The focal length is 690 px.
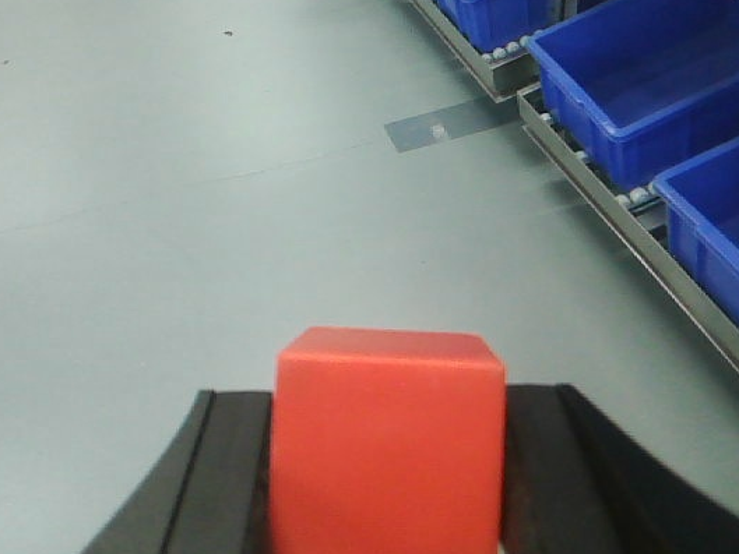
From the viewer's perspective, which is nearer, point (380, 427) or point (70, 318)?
point (380, 427)

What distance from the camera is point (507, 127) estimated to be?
5.523 ft

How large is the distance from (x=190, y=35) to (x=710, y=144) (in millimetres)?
1924

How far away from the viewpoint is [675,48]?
1278 mm

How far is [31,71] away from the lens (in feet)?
8.223

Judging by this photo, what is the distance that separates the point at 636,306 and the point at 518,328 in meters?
0.305

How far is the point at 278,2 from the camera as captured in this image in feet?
8.296

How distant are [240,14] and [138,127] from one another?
2.339 ft

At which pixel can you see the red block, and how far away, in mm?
[387,452], 108 mm

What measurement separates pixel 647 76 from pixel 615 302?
17.05 inches

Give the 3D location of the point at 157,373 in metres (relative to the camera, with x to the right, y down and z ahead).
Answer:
(-0.401, 0.182, 1.331)

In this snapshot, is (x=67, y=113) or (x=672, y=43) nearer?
(x=672, y=43)

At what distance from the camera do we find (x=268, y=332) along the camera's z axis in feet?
3.520

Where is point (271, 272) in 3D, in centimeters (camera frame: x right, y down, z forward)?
(-19.8, -0.9, 140.5)

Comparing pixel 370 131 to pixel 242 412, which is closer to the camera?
pixel 242 412

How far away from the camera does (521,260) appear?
4.259ft

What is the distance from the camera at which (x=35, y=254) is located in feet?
5.610

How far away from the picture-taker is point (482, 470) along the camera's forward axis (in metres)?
0.108
